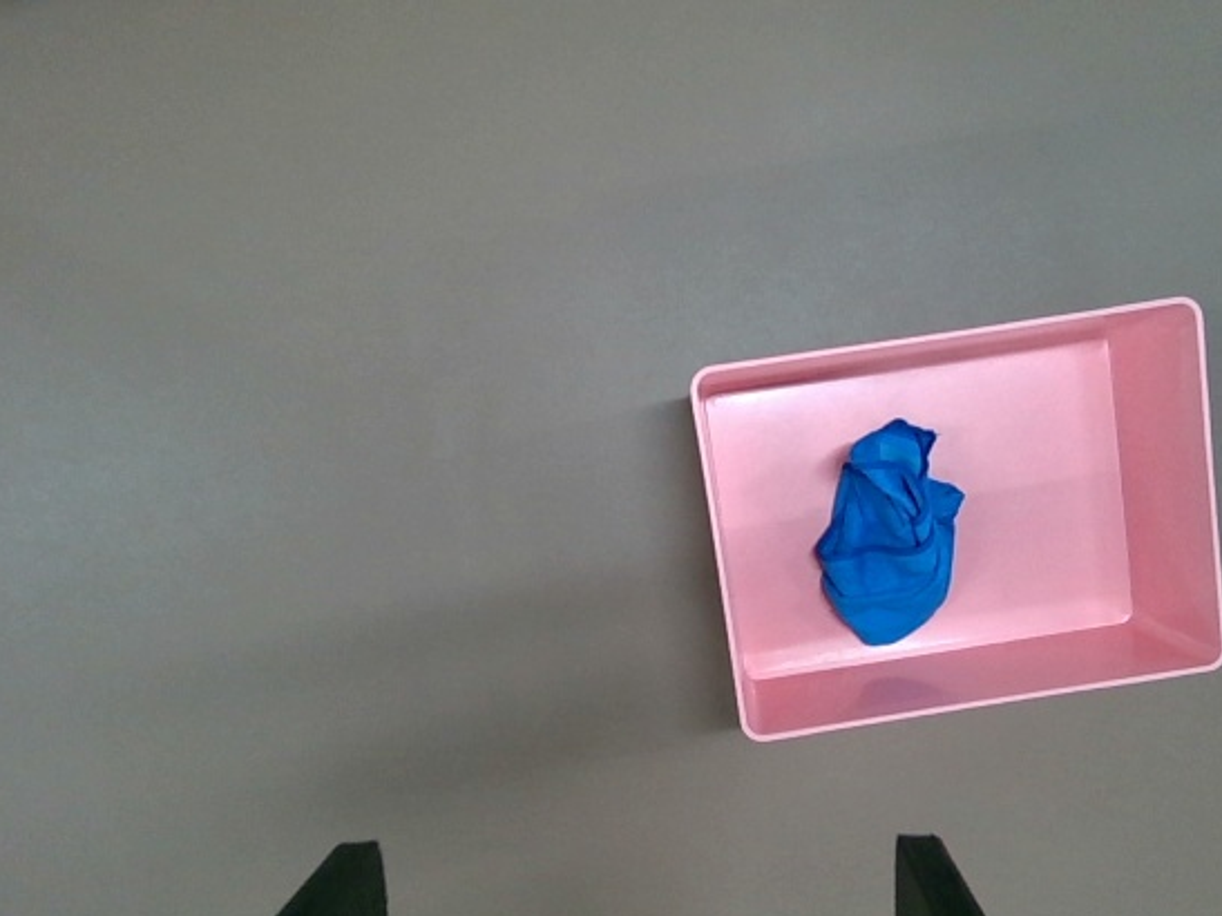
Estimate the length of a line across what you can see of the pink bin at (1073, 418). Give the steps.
Actual size ≈ 33.3 cm
Edges: (718, 556), (1210, 484)
Size in the image = √((1210 - 718)² + (556 - 484)²) = 497 px
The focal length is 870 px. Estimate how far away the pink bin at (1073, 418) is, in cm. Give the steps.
Depth = focal length · actual size / size in the image = 870 · 33.3 / 497 = 58.3 cm
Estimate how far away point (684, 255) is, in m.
0.61
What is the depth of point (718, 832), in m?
0.67
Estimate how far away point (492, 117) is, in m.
0.60
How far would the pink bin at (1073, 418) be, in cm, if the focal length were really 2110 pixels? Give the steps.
Depth = focal length · actual size / size in the image = 2110 · 33.3 / 497 = 141.4 cm
